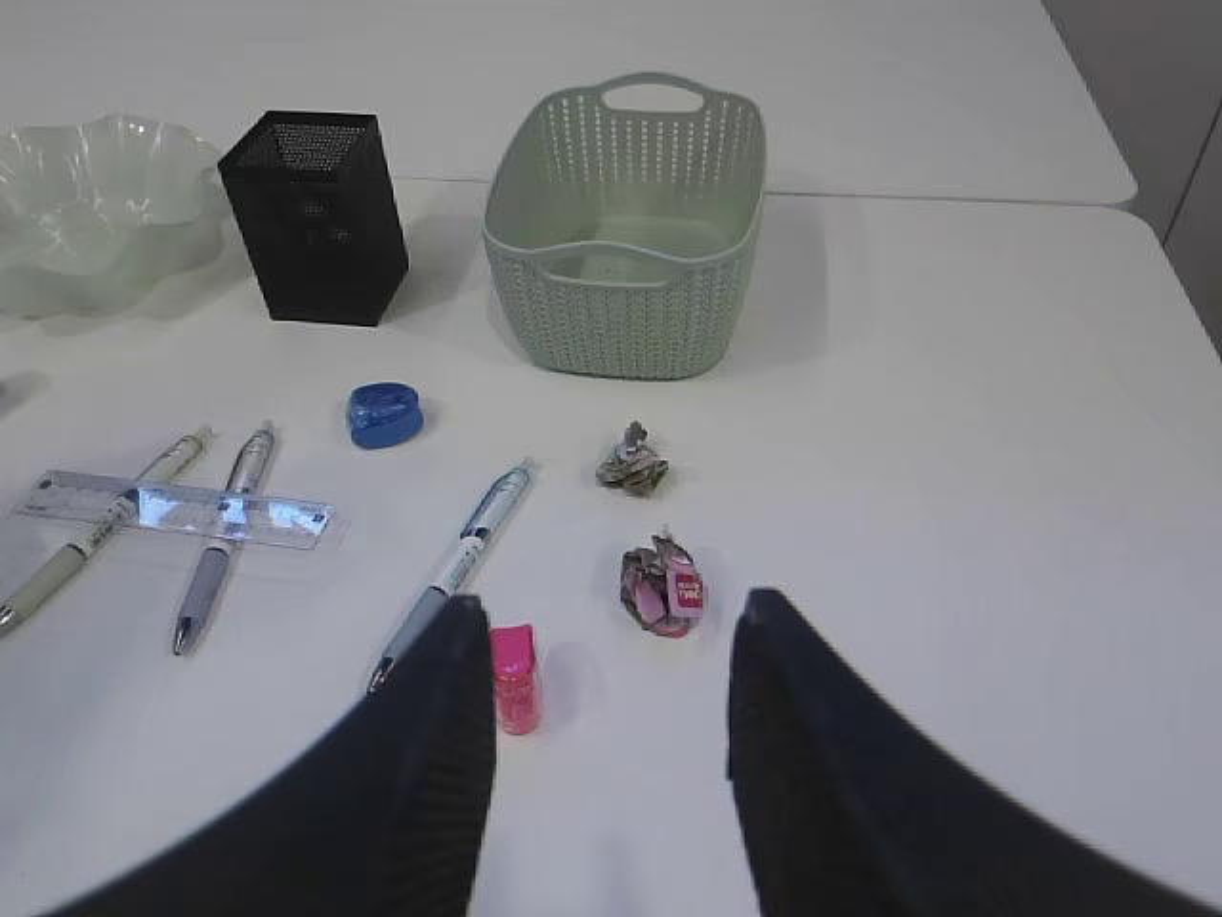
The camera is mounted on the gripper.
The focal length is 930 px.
How wide does the hand have to open to take the blue sharpener seen at column 384, row 409? In cm, please. Leave out the unit.
3.9

Tell me which of the pen seen at column 214, row 564 and the basket seen at column 621, row 220 sits nearer to the lens.
pen

